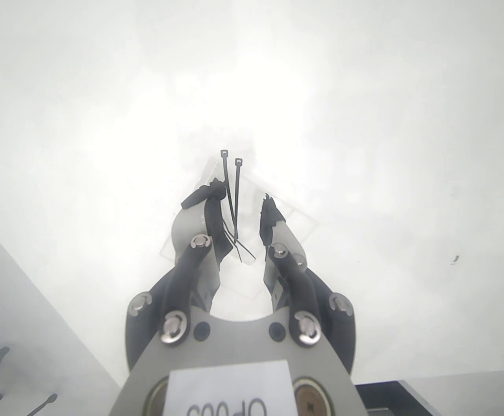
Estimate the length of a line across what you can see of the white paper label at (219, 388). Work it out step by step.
Real span ≈ 3.4 cm
Edges: (167, 388), (292, 388)
Span in pixels = 292 − 167 = 125 px
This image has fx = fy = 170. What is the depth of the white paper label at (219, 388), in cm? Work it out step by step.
Distance from the camera = focal length × real span / span in pixels = 170 × 3.4 / 125 = 4.6 cm
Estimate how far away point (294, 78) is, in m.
0.14
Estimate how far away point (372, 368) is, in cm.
25.1
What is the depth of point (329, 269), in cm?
19.8
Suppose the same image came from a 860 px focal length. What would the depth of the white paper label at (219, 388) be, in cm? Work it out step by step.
Distance from the camera = focal length × real span / span in pixels = 860 × 3.4 / 125 = 23.4 cm
